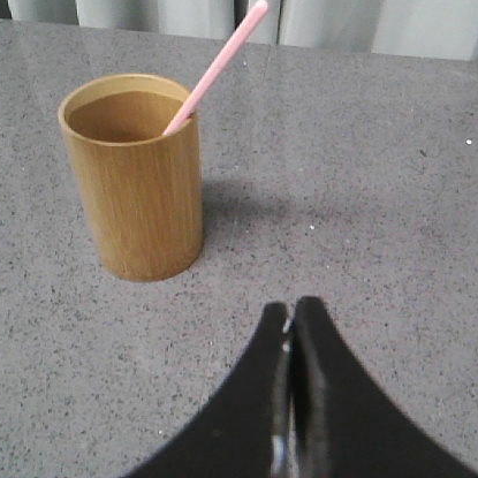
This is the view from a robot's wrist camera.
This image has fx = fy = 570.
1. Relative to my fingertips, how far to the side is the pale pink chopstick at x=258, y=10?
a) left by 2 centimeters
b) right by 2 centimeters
a
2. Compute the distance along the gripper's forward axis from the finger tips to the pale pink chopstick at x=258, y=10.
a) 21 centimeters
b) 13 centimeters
a
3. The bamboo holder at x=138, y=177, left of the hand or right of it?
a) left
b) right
a
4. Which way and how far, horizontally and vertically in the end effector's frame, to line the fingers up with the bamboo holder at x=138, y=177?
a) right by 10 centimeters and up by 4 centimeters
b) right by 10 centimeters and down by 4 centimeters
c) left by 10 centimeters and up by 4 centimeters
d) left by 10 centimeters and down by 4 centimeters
d
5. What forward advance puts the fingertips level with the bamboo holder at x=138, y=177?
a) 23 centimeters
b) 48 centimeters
a
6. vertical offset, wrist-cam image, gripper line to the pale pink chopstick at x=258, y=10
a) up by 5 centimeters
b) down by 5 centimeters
a
